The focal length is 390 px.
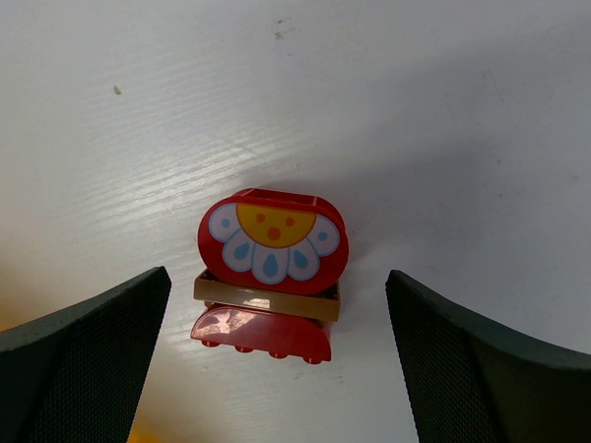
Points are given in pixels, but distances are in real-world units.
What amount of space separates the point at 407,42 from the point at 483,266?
4.26 inches

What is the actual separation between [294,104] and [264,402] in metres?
0.16

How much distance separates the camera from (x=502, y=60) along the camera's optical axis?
0.17 meters

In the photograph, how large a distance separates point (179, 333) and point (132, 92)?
0.412 feet

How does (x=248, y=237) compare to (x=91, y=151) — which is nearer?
(x=248, y=237)

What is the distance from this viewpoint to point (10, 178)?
198 millimetres

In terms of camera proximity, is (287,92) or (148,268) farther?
(148,268)

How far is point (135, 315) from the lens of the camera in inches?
4.69

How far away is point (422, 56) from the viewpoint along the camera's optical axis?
16.9 centimetres

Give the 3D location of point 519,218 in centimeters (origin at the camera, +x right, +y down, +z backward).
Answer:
(10.3, -0.2, -17.8)

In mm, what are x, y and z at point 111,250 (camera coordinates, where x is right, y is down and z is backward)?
(-97, 15, -201)

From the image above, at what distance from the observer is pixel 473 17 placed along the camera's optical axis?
6.45 inches

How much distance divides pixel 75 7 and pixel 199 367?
0.19m

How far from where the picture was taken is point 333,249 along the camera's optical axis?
158 mm

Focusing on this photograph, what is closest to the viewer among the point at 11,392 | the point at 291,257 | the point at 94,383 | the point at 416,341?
the point at 11,392

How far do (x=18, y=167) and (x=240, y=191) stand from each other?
0.12m

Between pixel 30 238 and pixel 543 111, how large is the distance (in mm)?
260

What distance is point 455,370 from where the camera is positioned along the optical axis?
89 millimetres

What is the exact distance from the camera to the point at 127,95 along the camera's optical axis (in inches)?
7.25

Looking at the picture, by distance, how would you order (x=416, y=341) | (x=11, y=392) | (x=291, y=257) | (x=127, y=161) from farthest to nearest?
(x=127, y=161), (x=291, y=257), (x=416, y=341), (x=11, y=392)

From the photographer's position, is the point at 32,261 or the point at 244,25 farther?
the point at 32,261

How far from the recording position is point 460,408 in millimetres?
86

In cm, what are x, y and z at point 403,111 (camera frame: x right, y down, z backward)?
(4.8, -4.9, -17.4)
